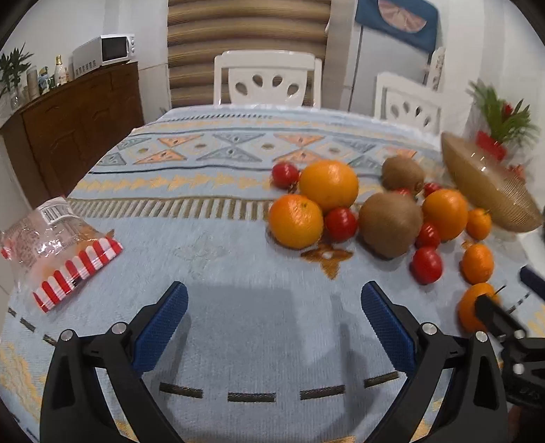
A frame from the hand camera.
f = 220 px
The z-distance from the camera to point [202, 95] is 155.6 cm.
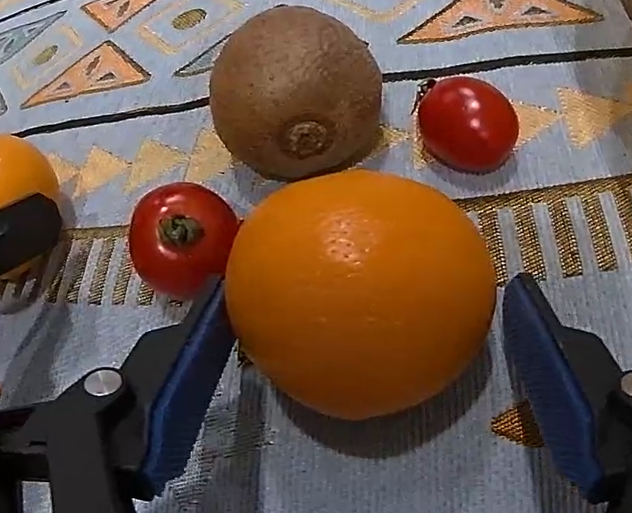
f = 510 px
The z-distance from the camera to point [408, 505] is 11.3 cm.
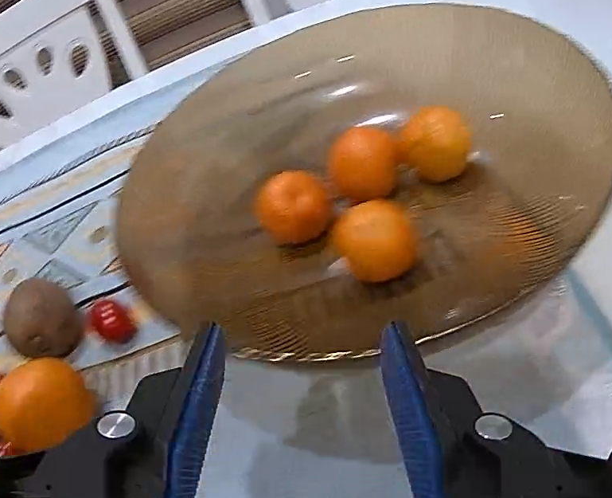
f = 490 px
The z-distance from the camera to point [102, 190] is 40.9 cm.
